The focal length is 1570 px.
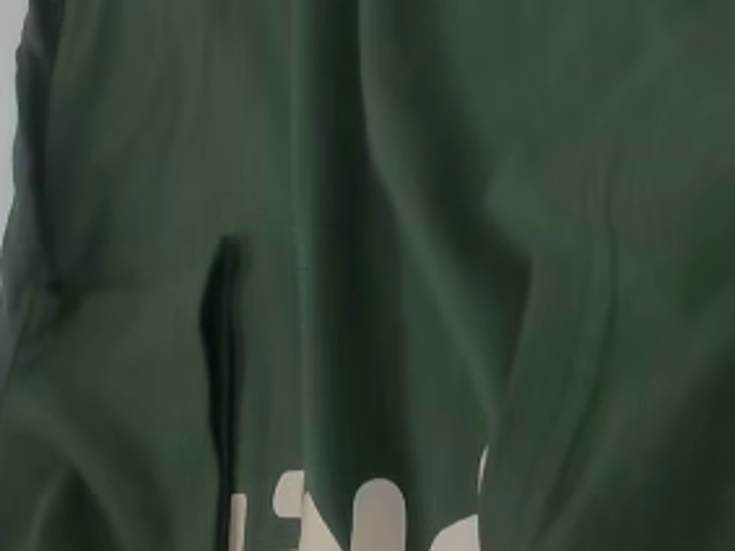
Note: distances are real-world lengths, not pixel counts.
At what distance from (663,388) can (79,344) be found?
0.846 ft

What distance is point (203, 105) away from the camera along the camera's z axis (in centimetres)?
49.9

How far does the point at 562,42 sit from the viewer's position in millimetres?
352

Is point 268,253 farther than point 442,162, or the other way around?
point 268,253

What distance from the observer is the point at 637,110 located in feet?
1.053

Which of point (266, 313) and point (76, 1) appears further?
point (76, 1)

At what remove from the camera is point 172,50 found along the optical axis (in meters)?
0.530

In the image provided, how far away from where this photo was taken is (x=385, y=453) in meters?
0.359

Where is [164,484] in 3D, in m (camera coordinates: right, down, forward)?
(-0.055, 0.057, 0.438)

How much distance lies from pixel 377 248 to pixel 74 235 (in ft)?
0.596

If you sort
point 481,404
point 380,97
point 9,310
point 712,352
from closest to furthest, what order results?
point 712,352
point 481,404
point 380,97
point 9,310

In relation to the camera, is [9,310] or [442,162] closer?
[442,162]

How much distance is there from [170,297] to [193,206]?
31mm

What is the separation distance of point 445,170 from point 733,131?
0.302 ft

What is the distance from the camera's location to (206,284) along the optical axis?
450 millimetres

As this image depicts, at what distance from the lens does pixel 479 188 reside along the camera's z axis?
1.182 feet

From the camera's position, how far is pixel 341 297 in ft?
1.275

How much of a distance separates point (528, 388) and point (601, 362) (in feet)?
0.060

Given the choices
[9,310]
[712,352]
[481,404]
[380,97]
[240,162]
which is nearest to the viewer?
[712,352]

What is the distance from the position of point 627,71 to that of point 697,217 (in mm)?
48

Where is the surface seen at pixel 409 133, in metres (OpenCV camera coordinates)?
(0.010, -0.035, 0.384)

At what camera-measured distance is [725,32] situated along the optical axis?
307mm

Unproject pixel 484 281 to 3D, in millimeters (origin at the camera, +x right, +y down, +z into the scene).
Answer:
(25, 1, 343)
